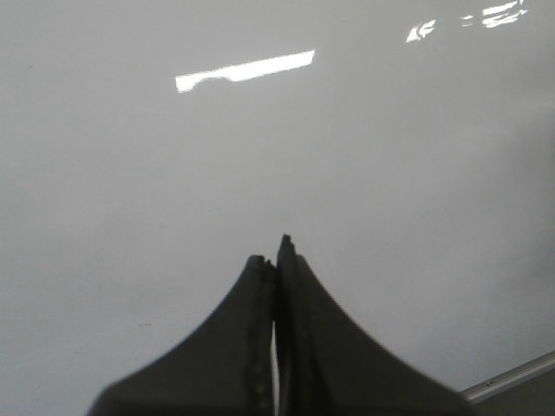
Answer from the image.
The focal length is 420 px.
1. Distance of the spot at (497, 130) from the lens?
34.2 cm.
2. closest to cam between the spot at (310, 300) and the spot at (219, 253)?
The spot at (310, 300).
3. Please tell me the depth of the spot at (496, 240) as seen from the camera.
36.1 cm.
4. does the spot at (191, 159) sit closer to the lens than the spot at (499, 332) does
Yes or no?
Yes.
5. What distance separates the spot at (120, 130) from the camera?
27.6 cm.
